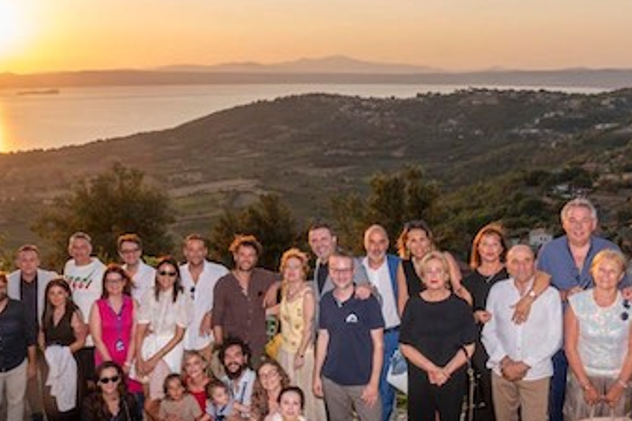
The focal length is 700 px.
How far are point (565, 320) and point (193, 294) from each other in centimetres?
323

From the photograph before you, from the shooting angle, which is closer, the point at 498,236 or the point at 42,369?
the point at 498,236

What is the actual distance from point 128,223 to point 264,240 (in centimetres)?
743

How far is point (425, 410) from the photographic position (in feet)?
16.9

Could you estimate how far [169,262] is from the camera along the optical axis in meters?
6.20

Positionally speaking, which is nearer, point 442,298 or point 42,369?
point 442,298

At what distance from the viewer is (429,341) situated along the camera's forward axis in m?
5.01

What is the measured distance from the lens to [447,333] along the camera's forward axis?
4957 mm

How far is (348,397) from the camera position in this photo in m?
5.39

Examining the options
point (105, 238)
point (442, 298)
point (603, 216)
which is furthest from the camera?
point (603, 216)

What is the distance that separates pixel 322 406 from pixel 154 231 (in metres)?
35.2

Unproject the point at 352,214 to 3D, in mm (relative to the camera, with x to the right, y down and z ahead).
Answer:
(2484, 281, 46444)

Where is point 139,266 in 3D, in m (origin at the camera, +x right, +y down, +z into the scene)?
(-1.55, 0.51, 6.46)

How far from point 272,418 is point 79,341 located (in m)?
2.14

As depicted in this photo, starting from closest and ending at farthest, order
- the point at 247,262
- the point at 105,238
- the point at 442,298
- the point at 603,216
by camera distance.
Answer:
the point at 442,298 → the point at 247,262 → the point at 105,238 → the point at 603,216

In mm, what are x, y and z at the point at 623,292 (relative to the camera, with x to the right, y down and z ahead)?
(2141, 569, 4617)

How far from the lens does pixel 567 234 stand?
517 cm

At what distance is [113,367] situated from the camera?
576 cm

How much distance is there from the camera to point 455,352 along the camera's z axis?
500 centimetres

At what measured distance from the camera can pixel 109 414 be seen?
578 cm

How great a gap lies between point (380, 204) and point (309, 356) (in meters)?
39.1

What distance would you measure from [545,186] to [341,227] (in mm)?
27246

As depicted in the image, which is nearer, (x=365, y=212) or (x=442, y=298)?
(x=442, y=298)
